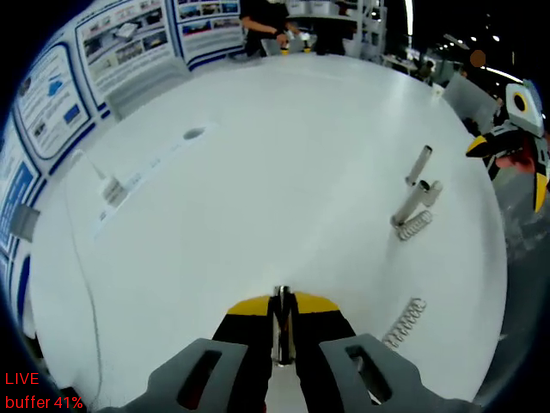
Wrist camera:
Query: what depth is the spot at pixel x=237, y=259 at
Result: ~150 millimeters
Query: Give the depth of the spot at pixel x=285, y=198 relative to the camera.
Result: ~186 millimeters
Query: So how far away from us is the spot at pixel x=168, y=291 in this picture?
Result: ~132 millimeters
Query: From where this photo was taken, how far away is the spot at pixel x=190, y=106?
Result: ~378 millimeters
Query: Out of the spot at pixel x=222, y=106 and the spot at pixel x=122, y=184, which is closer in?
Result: the spot at pixel x=122, y=184
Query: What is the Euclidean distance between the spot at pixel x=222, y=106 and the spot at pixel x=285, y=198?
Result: ~296 millimeters
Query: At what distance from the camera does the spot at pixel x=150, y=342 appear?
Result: ~102 millimeters
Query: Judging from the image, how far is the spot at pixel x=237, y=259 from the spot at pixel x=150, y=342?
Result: ~121 millimeters
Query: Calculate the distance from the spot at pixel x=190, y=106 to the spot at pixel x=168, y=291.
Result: ~442 millimeters
